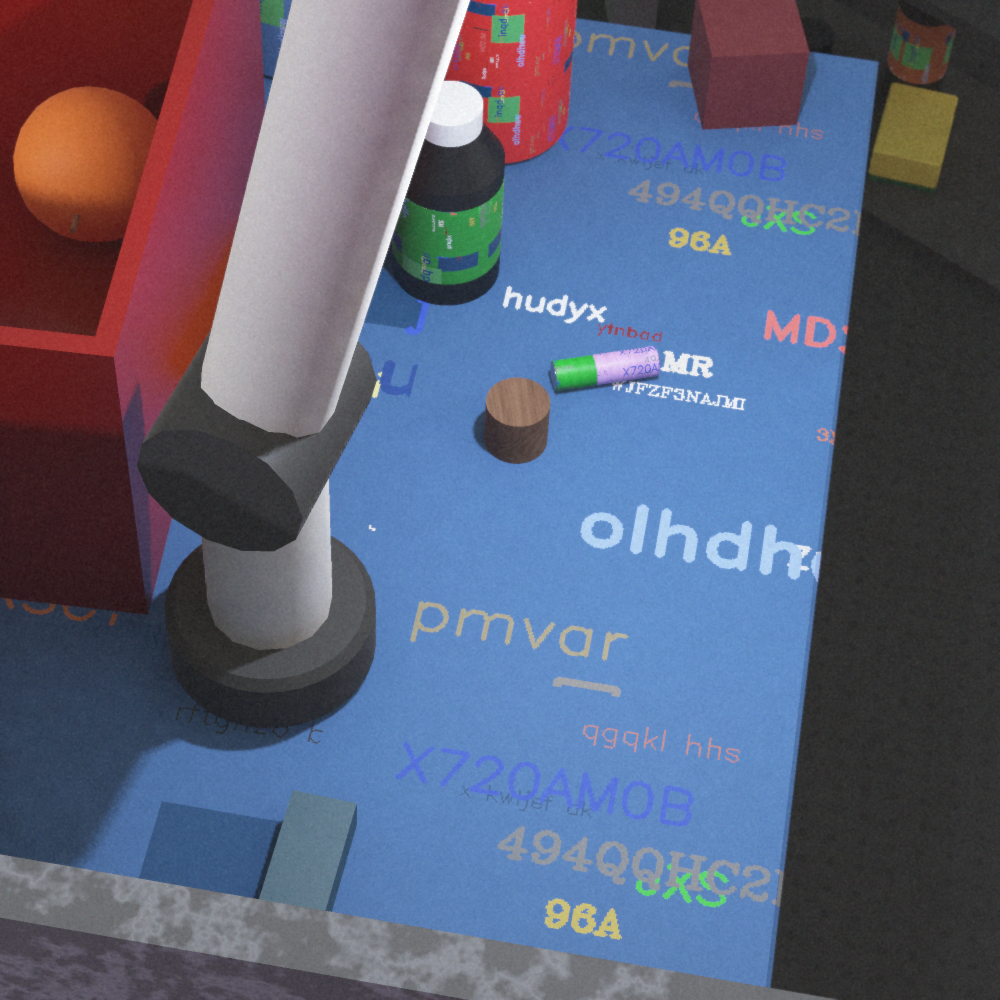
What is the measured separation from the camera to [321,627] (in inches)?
40.69

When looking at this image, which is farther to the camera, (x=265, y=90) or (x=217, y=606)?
(x=265, y=90)

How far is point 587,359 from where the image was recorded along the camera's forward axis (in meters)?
1.158

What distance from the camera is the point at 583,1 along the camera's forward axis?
8.548 ft

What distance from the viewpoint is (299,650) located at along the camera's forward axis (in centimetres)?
102.6

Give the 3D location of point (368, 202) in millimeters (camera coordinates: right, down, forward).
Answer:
(-43, -97, 805)

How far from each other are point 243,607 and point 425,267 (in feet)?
0.791

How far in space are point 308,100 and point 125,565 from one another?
0.332m

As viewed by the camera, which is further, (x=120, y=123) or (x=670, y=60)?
(x=670, y=60)

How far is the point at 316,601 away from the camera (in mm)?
1017

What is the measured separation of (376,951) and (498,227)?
534 mm

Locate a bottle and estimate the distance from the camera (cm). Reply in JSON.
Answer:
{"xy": [452, 205], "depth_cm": 114.1}

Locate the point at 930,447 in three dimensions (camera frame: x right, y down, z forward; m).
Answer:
(0.394, -0.048, 2.263)

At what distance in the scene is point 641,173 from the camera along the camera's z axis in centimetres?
125.6

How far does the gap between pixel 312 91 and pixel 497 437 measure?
14.83 inches

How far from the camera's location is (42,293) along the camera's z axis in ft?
3.891

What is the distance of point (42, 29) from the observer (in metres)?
1.207

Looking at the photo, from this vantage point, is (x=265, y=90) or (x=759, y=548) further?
(x=265, y=90)
